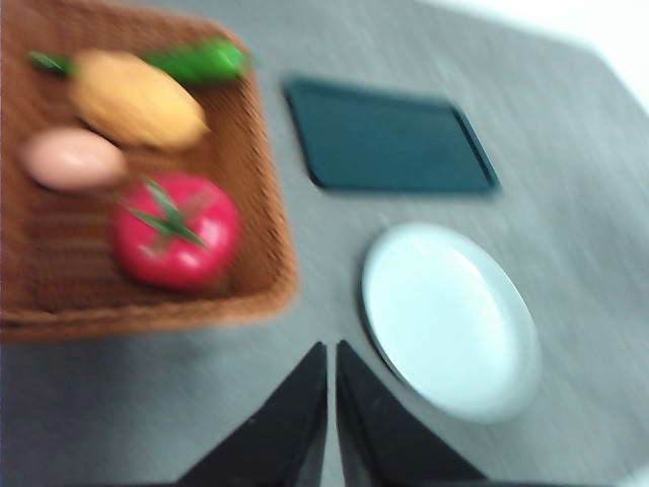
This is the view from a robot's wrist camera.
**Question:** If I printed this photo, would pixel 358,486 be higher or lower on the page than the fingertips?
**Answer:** lower

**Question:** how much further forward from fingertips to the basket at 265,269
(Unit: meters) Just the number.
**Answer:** 0.199

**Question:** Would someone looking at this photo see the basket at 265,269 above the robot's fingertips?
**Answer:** yes

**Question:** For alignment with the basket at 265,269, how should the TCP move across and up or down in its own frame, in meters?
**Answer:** left by 0.049 and down by 0.062

